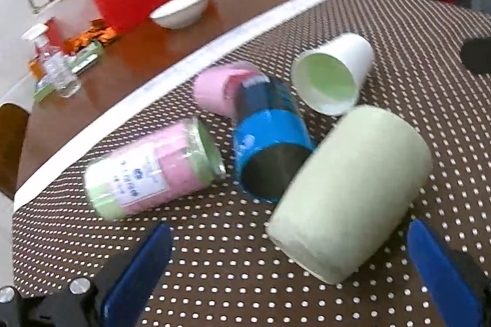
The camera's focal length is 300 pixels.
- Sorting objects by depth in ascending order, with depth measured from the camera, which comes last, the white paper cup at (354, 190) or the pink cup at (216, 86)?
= the pink cup
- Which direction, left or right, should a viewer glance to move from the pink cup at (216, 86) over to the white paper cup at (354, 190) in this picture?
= right
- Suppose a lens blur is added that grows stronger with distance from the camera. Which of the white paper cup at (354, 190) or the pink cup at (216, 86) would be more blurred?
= the pink cup
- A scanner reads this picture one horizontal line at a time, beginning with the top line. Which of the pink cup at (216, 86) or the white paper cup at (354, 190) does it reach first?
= the pink cup
